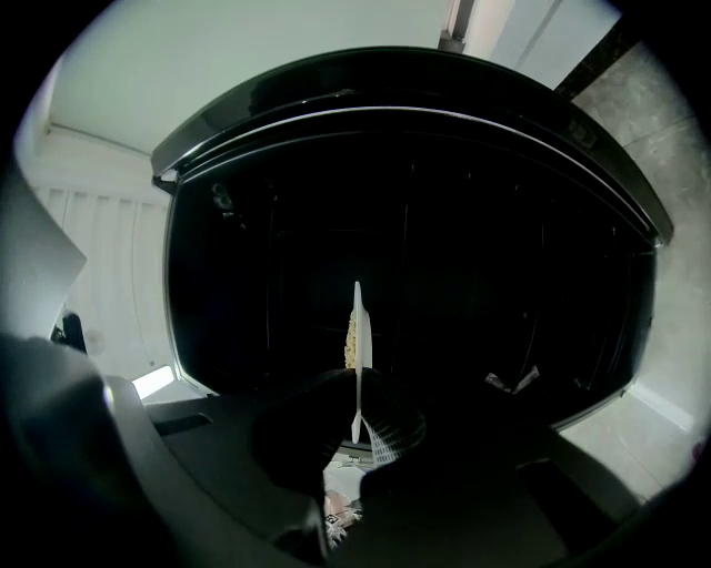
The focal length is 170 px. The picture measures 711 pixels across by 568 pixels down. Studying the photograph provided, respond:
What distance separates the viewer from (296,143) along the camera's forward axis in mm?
133

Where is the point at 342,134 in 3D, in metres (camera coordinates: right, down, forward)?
(-0.014, -0.139, 0.124)

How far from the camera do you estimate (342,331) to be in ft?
1.463

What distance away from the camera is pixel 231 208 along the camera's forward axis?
0.210 m

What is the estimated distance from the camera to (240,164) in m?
0.151

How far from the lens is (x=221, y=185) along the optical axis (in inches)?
7.20

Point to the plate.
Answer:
(362, 333)

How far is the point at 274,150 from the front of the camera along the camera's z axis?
138 mm

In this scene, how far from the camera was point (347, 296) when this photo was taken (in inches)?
17.40

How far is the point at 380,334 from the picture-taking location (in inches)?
16.94
